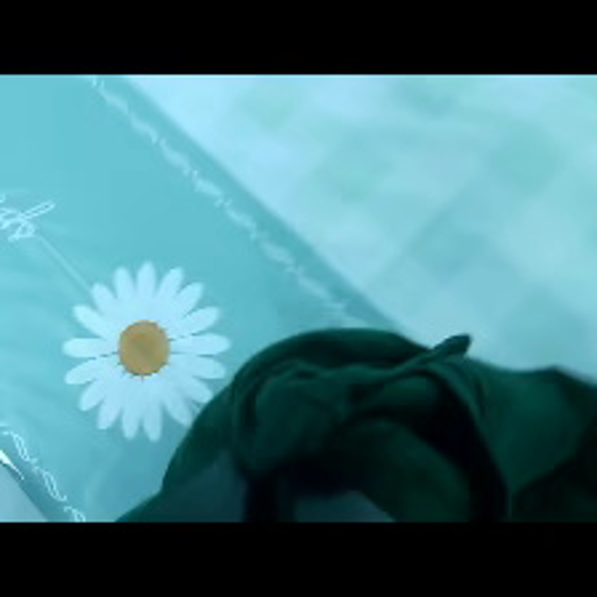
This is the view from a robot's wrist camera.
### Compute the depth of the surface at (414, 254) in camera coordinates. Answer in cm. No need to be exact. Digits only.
40

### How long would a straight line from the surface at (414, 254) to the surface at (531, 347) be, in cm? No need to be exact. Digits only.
9

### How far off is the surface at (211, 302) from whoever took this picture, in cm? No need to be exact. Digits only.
42

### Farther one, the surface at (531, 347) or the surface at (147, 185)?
surface at (147, 185)

